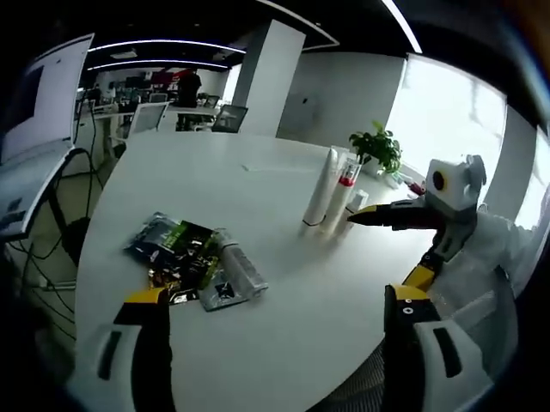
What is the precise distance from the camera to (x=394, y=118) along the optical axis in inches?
81.56

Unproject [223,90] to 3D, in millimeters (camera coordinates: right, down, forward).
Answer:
(-1830, -3903, 5013)

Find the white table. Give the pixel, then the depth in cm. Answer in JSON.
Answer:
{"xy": [284, 343], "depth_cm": 17.1}

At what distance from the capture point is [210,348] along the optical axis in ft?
0.47

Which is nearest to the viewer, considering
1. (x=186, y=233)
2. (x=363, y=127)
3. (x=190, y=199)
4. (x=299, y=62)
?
(x=186, y=233)

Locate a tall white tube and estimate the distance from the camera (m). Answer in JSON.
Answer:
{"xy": [321, 187], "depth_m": 0.304}

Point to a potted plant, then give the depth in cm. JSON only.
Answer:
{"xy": [378, 146], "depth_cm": 98.9}

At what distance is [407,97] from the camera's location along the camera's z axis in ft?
5.86

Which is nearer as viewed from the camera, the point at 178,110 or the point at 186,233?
the point at 186,233

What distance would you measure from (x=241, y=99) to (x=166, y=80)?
257.4 centimetres

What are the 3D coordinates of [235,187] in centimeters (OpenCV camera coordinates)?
(-11.3, -4.9, 46.3)

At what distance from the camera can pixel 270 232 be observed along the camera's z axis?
0.35m

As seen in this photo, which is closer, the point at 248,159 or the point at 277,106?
the point at 248,159

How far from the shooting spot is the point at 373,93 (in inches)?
85.49

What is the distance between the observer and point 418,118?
5.742 feet

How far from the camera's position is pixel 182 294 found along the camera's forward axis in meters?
0.19

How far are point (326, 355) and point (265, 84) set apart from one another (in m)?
3.14

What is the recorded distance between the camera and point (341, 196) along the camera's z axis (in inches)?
13.45

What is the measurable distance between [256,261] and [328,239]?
17.1 cm

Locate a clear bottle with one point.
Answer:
(239, 269)

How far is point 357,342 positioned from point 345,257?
177mm
